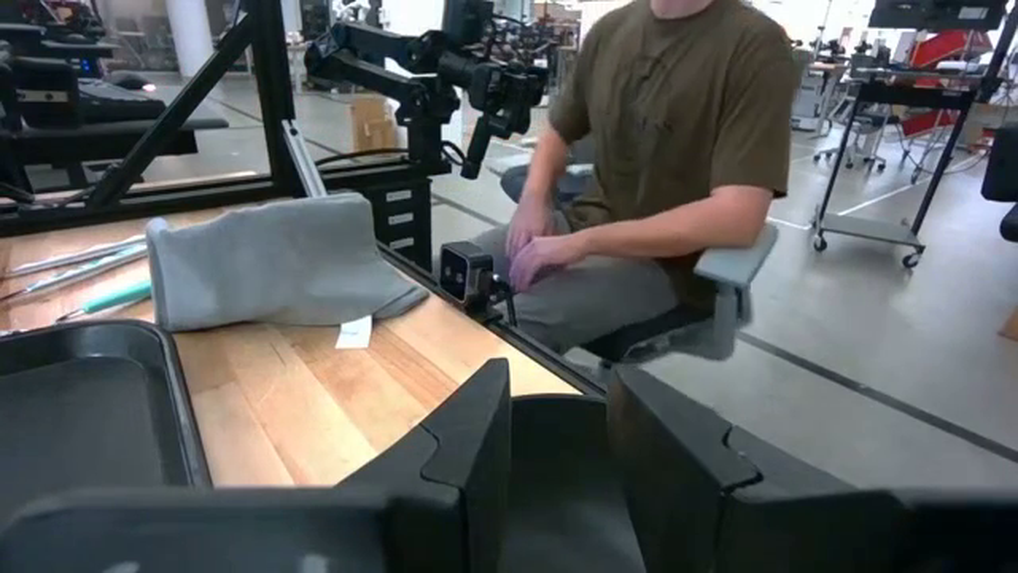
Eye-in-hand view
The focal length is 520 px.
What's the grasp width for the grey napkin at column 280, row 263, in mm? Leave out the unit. 101
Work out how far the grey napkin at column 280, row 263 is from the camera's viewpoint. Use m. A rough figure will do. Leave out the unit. 0.42
